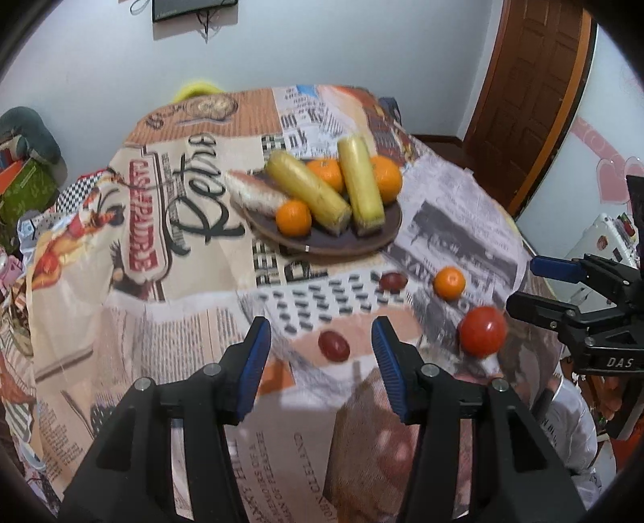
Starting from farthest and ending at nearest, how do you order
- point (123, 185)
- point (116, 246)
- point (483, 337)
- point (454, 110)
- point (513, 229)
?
point (454, 110), point (513, 229), point (123, 185), point (116, 246), point (483, 337)

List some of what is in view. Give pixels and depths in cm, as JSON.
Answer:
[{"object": "tabletop", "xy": [193, 322], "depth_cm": 19.3}, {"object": "plate", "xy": [322, 246], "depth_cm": 24.2}, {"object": "dark red grape", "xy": [333, 345], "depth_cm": 18.0}, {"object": "peeled fruit segment", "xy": [252, 193], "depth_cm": 24.5}]

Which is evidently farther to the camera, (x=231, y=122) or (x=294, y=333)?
(x=231, y=122)

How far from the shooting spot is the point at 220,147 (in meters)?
0.373

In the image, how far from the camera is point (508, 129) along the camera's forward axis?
4.352 feet

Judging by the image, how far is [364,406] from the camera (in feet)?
0.517

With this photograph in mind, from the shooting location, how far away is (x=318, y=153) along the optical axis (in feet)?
1.272

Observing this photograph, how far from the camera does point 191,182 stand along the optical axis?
302 mm

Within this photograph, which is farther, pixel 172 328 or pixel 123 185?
pixel 123 185

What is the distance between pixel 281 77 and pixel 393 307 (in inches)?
52.42

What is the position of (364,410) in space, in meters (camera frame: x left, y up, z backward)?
(-0.030, -0.111, -0.155)

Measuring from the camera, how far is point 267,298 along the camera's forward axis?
0.711 ft

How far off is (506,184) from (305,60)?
1740mm

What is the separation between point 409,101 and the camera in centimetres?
142.7

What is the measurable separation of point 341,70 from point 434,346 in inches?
58.21

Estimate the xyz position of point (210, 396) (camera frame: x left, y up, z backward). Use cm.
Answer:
(3.5, -4.3, -6.3)

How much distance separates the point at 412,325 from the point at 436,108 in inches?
78.85

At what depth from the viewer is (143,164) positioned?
32.2 cm
